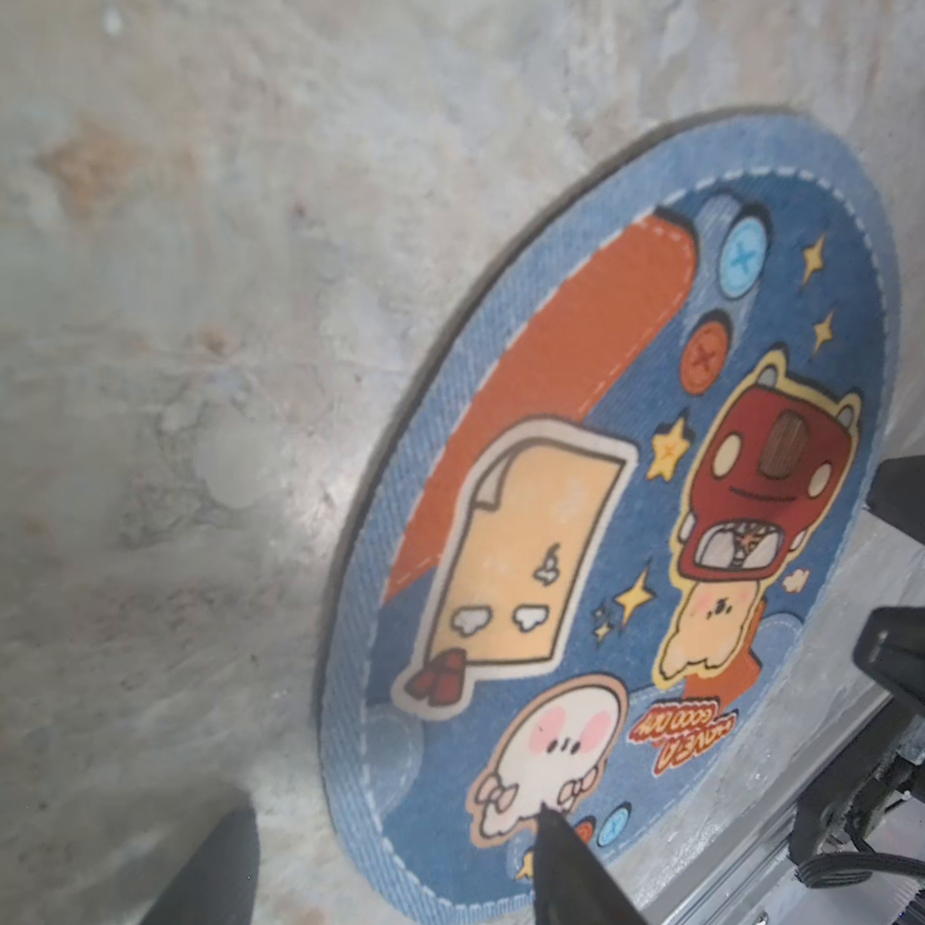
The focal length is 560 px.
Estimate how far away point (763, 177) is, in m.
0.100
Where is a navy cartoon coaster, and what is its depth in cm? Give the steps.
Pixel: (617, 495)
Opposite edges: (399, 907), (820, 129)
Apparent span = √((820 − 399)² + (907 − 129)²) = 885 px
Actual span ≈ 17.0 cm
Distance = focal length × actual span ÷ apparent span = 560 × 17.0 ÷ 885 = 10.8 cm
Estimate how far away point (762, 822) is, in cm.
24.8
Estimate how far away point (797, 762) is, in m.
0.249
